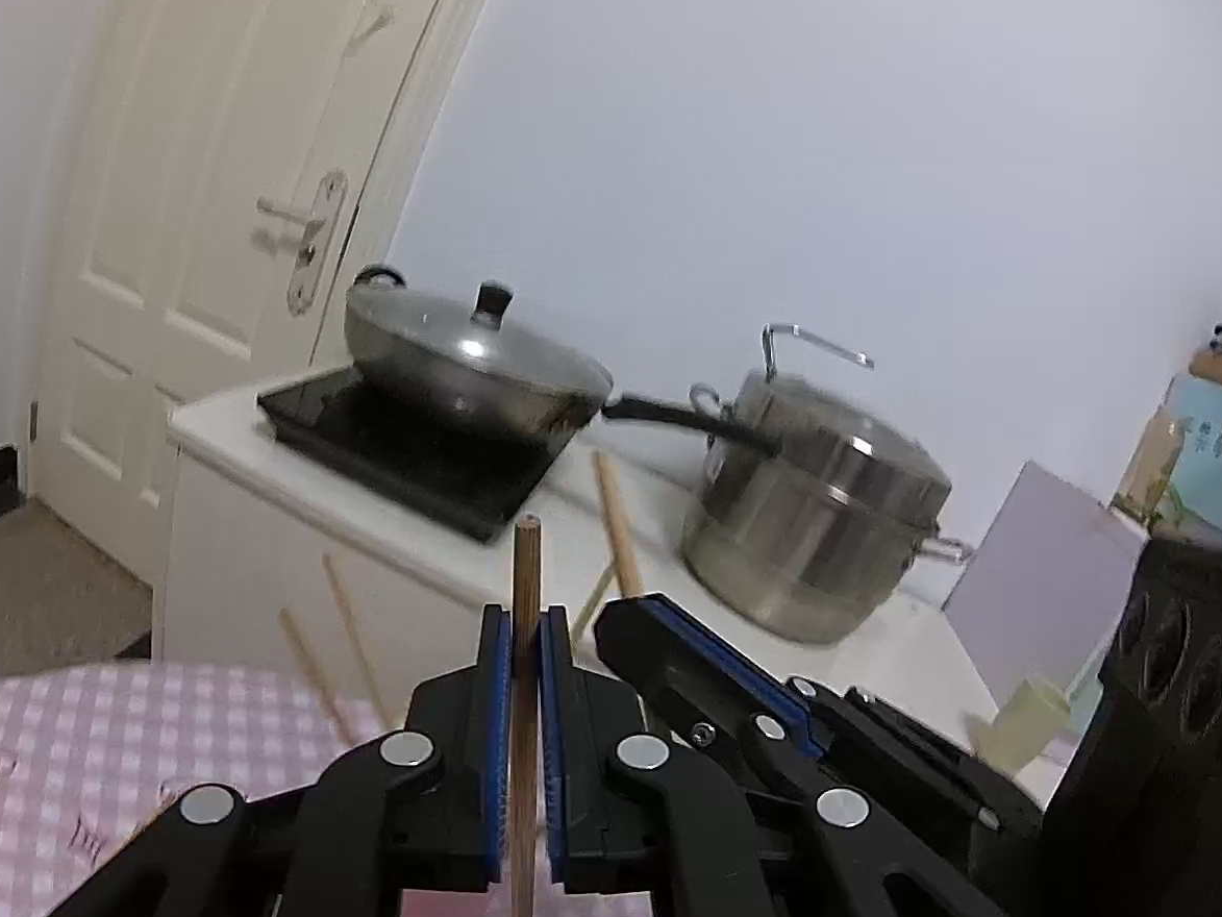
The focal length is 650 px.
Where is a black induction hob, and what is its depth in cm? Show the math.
Position in the image: (417, 456)
Opposite edges: (257, 402), (532, 493)
Span in pixels = sqrt((532 - 257)^2 + (493 - 402)^2) = 290 px
Physical span: about 28.5 cm
Distance = focal length * physical span / span in pixels = 650 * 28.5 / 290 = 63.9 cm
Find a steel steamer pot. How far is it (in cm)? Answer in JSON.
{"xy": [813, 511], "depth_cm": 58.0}
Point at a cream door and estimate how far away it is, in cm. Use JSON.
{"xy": [226, 188], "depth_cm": 100.7}
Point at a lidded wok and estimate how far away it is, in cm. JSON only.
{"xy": [466, 354], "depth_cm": 64.2}
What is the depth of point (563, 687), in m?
0.093
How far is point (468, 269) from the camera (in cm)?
95.0
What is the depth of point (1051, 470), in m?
0.796
